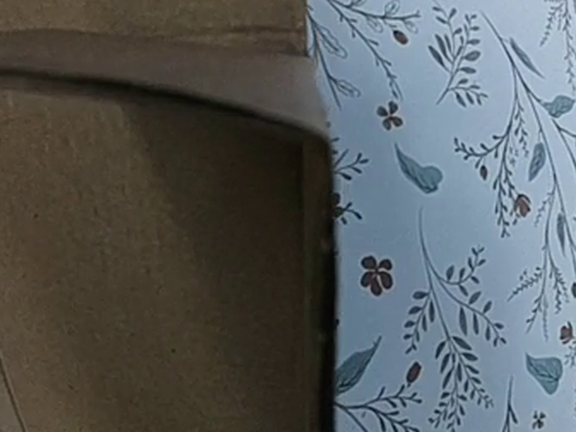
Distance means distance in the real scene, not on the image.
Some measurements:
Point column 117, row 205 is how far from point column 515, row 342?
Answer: 21.7 centimetres
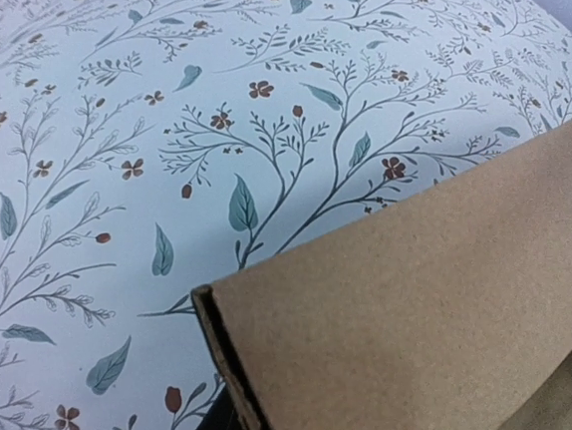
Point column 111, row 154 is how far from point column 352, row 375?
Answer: 17.6 centimetres
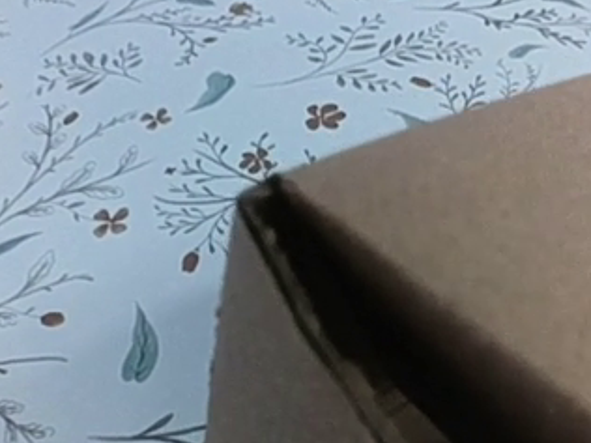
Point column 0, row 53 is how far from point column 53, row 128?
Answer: 7.8 centimetres
